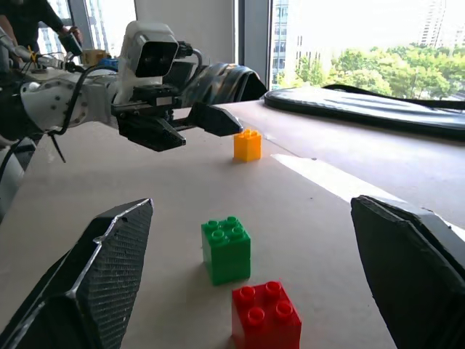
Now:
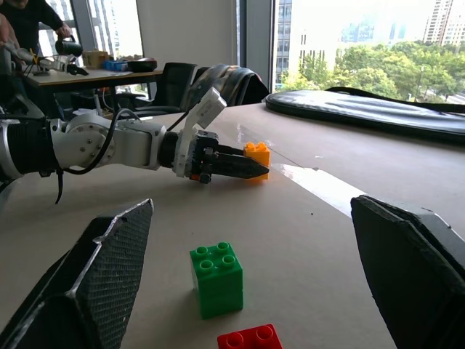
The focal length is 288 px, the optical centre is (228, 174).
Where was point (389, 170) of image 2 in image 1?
[384, 160]
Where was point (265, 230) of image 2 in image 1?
[268, 211]
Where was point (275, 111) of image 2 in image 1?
[274, 107]
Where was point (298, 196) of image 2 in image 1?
[298, 182]
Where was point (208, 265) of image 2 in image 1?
[219, 234]
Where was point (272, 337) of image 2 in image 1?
[279, 290]
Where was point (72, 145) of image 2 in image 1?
moved
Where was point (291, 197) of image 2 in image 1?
[292, 183]
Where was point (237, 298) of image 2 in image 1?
[245, 267]
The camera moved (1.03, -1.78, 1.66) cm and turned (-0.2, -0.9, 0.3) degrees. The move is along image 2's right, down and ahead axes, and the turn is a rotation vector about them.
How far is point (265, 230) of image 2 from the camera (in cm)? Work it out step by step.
Match in image 1: (268, 211)
Lens distortion: small
With the camera's turn undone = (268, 211) rotated by (0.2, 0.9, -0.3) degrees = (273, 210)
Parallax in y = 210 - 230 = -20 px
Pixels from centre = 210 - 174 = 36 px
Depth = (focal length * move down - pixels from centre * move ahead) / parallax = (288 * (-1.78) - 36 * 1.66) / (-20) = (-512.64 - 59.76) / (-20) = -572.4 / (-20) = 28.6 cm
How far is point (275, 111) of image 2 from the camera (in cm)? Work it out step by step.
Match in image 1: (274, 107)
Lens distortion: small
With the camera's turn undone = (274, 107) rotated by (0.2, 0.9, -0.3) degrees = (278, 106)
Parallax in y = 106 - 111 = -5 px, too small to triangulate
Depth ≈ 72.6 cm
